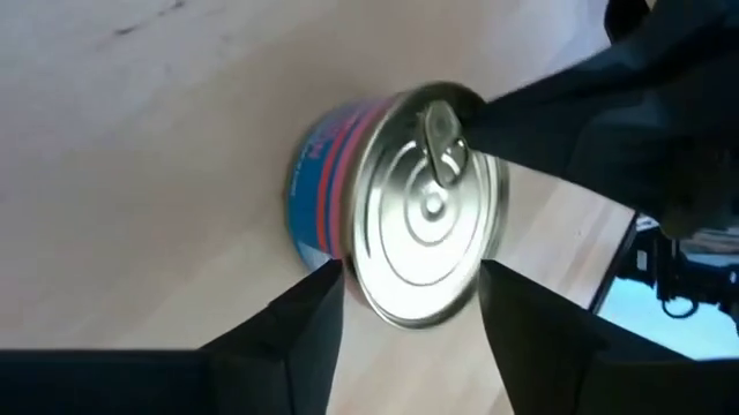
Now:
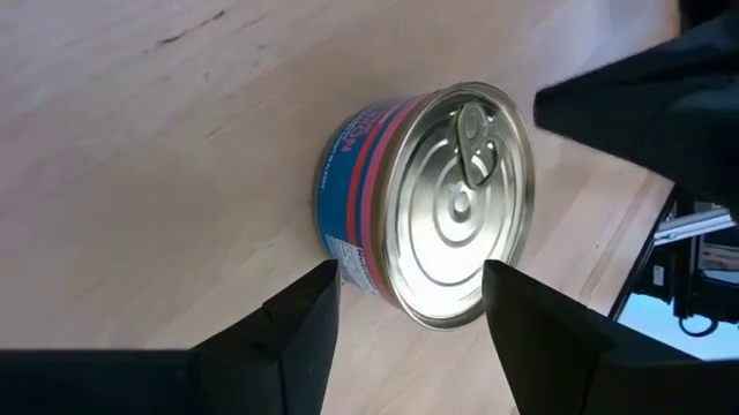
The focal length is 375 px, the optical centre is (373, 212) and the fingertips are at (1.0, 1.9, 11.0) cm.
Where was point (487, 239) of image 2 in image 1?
[462, 236]
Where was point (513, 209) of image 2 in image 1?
[488, 204]
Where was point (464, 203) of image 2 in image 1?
[437, 203]
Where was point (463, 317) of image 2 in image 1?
[438, 317]
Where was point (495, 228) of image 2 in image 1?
[471, 225]
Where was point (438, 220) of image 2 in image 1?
[410, 223]
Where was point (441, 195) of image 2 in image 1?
[412, 197]
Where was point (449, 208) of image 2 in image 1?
[421, 209]
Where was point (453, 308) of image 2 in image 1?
[427, 308]
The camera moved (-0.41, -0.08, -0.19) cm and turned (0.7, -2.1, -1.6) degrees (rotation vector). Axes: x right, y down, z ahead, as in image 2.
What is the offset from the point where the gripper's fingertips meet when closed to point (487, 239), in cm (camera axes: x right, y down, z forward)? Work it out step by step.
Match in image 1: (462, 236)
Lens distortion: small, but the point shifts too little to triangulate reliably
Depth by eye ≈ 14.7 cm
Right of the camera = (x - centre x) * depth / focal length = (487 - 373) * 14.7 / 375 = 4.5 cm
Down from the camera = (y - centre y) * depth / focal length = (239 - 212) * 14.7 / 375 = 1.1 cm
Offset = (right, down, depth) - fingertips = (4.5, 1.1, 14.7) - (1.0, 1.9, 11.0) = (3.5, -0.8, 3.7) cm
Would the fingertips close on that exact spot? no
